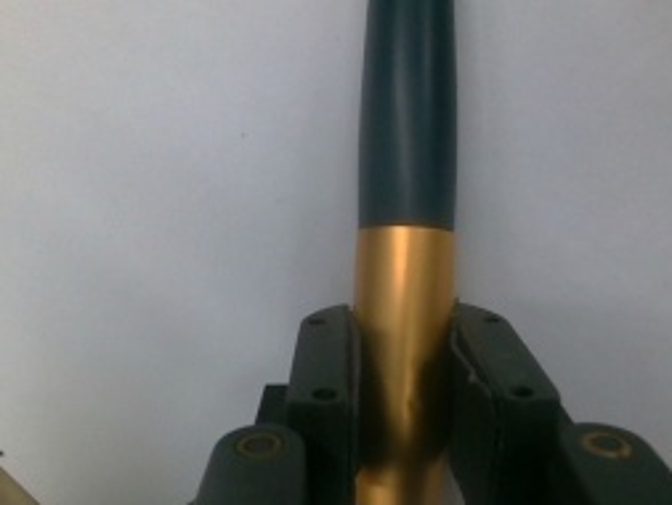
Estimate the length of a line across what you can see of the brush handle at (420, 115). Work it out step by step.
Actual size: about 1.4 cm
Edge pixels: (362, 115), (455, 115)
Size in the image = 455 - 362 = 93 px
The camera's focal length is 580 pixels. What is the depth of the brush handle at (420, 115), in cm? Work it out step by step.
Depth = focal length * actual size / size in the image = 580 * 1.4 / 93 = 8.7 cm
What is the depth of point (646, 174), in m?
0.102
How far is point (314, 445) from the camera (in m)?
0.071
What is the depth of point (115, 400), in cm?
12.6
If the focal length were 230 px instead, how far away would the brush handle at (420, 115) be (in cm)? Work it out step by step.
Depth = focal length * actual size / size in the image = 230 * 1.4 / 93 = 3.5 cm
